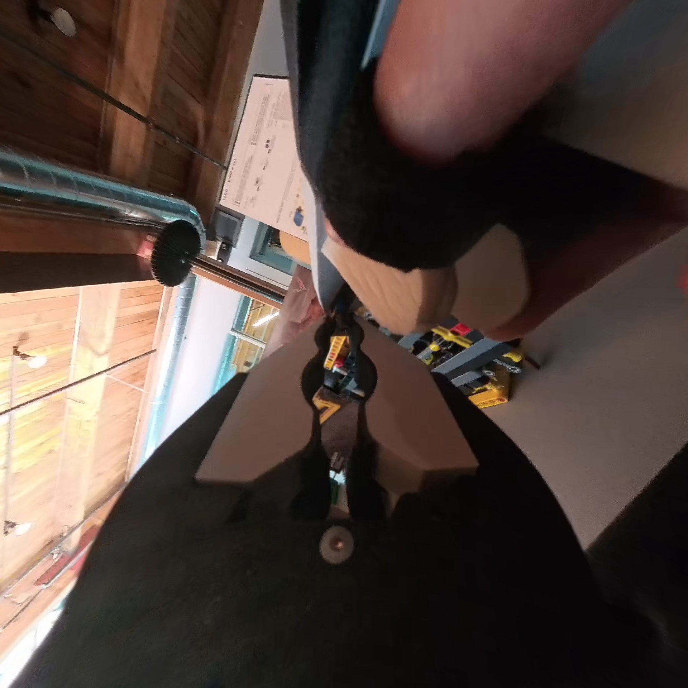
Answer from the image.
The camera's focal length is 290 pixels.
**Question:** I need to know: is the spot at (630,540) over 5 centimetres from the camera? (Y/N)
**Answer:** Y

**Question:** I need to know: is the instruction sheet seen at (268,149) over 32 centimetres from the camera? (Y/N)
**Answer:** Y

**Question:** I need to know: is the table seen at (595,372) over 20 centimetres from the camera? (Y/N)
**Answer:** N

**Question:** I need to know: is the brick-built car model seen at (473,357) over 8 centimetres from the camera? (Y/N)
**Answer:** Y

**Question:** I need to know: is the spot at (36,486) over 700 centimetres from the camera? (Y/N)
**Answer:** N

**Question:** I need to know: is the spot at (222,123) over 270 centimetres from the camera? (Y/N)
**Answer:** Y

